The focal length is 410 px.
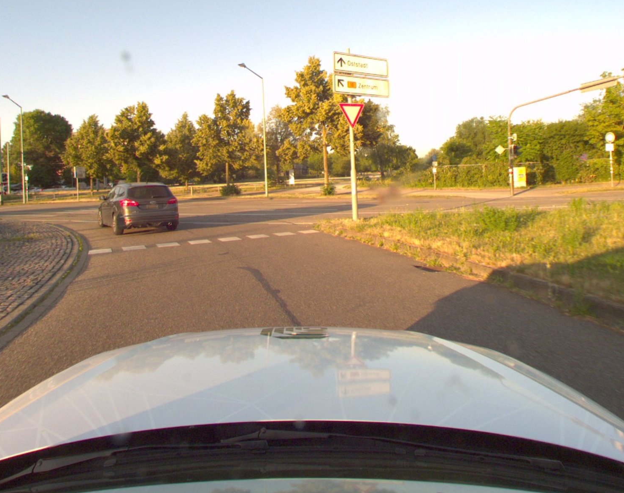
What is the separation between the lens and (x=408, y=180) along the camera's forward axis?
4075 cm

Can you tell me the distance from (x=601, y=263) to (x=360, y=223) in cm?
563

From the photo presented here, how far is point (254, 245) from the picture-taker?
30.3 ft

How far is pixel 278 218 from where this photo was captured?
50.1 feet

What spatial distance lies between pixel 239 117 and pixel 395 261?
30.5 meters

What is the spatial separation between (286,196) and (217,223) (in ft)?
63.2

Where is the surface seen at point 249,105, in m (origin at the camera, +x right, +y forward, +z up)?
(-5.77, 35.57, 12.62)

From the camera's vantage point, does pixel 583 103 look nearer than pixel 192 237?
No

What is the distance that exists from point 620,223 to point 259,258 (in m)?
7.67

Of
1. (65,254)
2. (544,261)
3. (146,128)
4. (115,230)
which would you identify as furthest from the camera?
(146,128)

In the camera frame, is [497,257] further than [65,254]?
No

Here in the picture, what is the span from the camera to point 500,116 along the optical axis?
113 feet

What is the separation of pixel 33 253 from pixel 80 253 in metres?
0.86

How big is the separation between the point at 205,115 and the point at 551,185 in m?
26.9

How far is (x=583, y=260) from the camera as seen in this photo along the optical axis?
5.86 meters

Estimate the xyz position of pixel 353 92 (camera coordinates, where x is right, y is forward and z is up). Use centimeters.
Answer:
(119, 1140, 438)

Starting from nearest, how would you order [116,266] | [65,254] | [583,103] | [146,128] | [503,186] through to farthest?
[116,266], [65,254], [503,186], [583,103], [146,128]

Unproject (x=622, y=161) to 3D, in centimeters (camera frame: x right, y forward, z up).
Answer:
(2332, 3166, 643)

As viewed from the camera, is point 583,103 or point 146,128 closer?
point 583,103

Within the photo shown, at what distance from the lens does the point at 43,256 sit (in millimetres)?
8080

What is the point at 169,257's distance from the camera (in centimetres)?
812

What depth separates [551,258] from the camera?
6.01 m

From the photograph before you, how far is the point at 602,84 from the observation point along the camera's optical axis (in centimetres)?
1951
